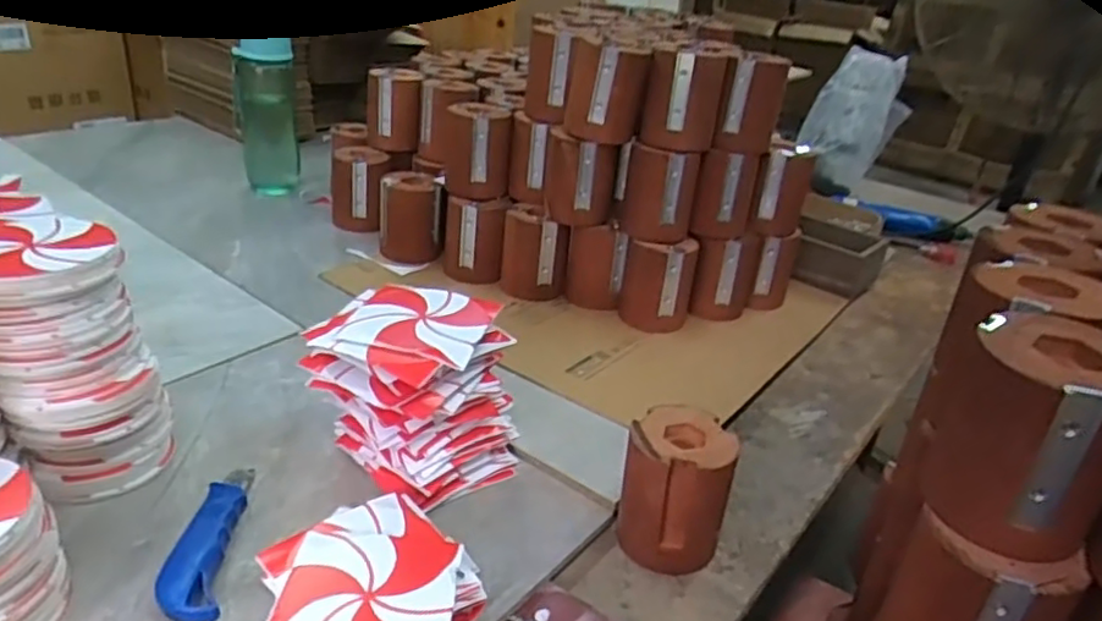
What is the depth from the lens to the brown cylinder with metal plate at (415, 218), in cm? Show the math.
Opposite edges: (410, 171), (410, 265)
Physical size across the line of sight: about 12.2 cm
Apparent size = 265 - 171 = 94 px
Focal length: about 740 px
Depth = focal length * physical size / apparent size = 740 * 12.2 / 94 = 96.0 cm
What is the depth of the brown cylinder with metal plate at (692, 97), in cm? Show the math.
Opposite edges: (700, 42), (678, 151)
Physical size across the line of sight: about 12.6 cm
Apparent size = sqrt((700 - 678)^2 + (151 - 42)^2) = 111 px
Depth = focal length * physical size / apparent size = 740 * 12.6 / 111 = 84.0 cm
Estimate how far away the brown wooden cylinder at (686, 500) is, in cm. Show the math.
Opposite edges: (689, 406), (666, 574)
Physical size across the line of sight: about 12.9 cm
Apparent size = sqrt((689 - 666)^2 + (574 - 406)^2) = 170 px
Depth = focal length * physical size / apparent size = 740 * 12.9 / 170 = 56.2 cm
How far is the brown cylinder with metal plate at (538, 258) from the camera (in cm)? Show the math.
Opposite edges: (534, 206), (534, 301)
Physical size across the line of sight: about 11.5 cm
Apparent size = 301 - 206 = 95 px
Depth = focal length * physical size / apparent size = 740 * 11.5 / 95 = 89.6 cm
